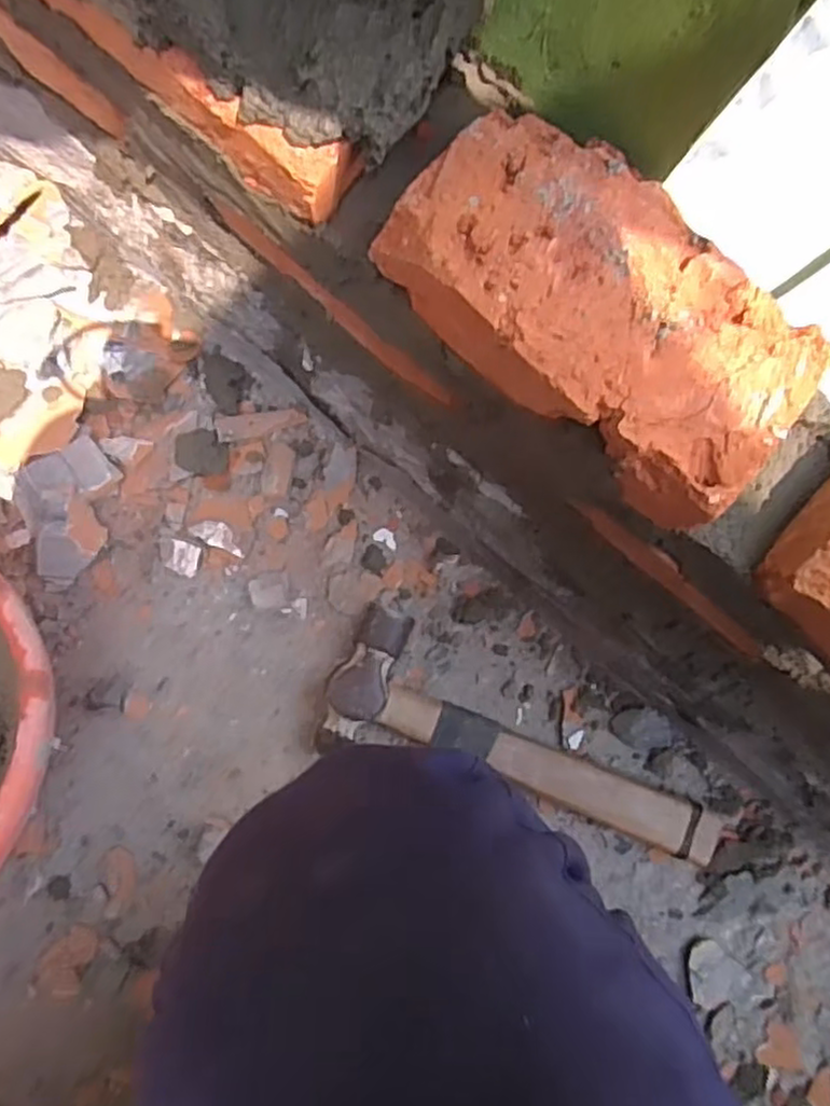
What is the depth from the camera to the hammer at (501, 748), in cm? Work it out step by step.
Edge pixels: (337, 666), (714, 853)
True span across the line of sight ~ 30.3 cm
Span in pixels = sqrt((714 - 337)**2 + (853 - 666)**2) = 421 px
Focal length ~ 750 px
Distance from the camera = focal length * true span / span in pixels = 750 * 30.3 / 421 = 54.0 cm
